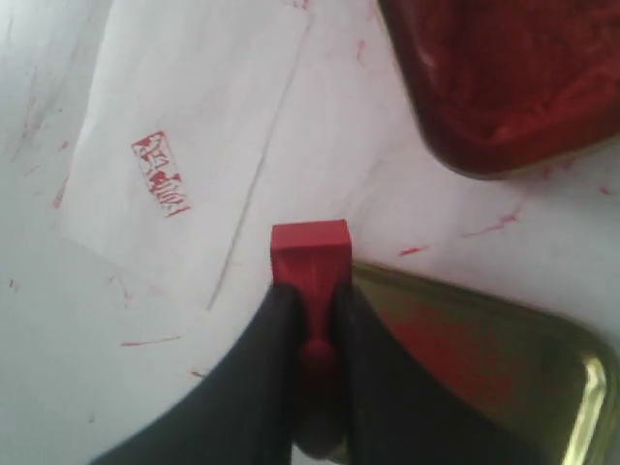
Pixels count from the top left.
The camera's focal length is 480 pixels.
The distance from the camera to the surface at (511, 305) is 17 centimetres.
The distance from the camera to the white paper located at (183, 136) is 23 centimetres.
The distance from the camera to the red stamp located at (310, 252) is 11 centimetres.
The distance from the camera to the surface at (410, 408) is 7 centimetres.
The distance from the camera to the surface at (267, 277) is 21 centimetres.
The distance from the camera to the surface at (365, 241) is 20 centimetres.
